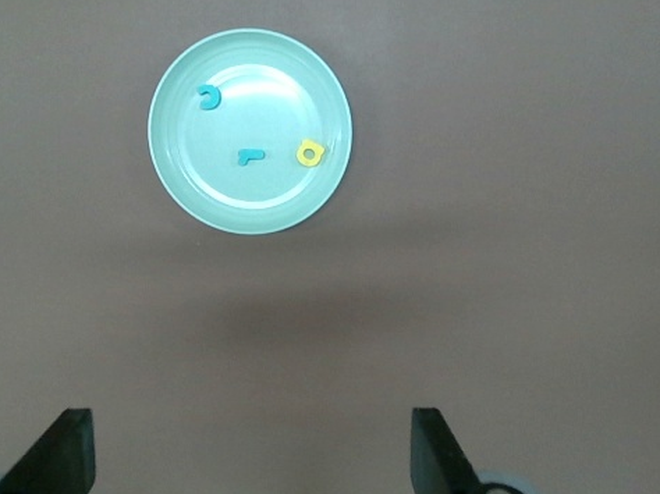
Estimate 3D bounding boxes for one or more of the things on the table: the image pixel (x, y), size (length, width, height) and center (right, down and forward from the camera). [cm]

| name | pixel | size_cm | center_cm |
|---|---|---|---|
| turquoise plate | [251, 130] | [19.4, 19.3, 2.0] | [-7.9, -11.3, 52.8] |

